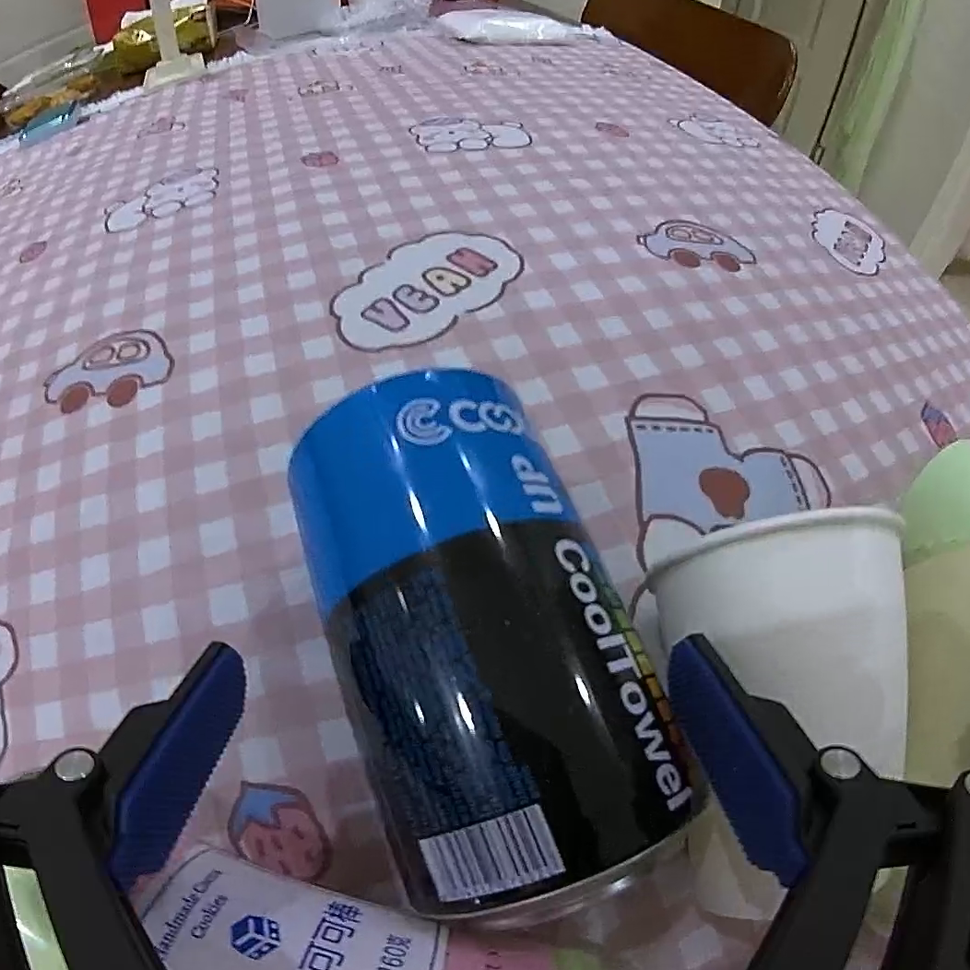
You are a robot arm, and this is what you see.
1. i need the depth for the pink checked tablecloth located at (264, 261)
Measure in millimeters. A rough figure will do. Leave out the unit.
248
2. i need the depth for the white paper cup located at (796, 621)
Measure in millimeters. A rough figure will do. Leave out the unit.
97
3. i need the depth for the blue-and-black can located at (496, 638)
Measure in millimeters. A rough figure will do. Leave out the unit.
94
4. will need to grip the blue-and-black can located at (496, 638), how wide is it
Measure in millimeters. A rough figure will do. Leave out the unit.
57
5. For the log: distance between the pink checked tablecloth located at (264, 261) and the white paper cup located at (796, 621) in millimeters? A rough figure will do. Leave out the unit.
258
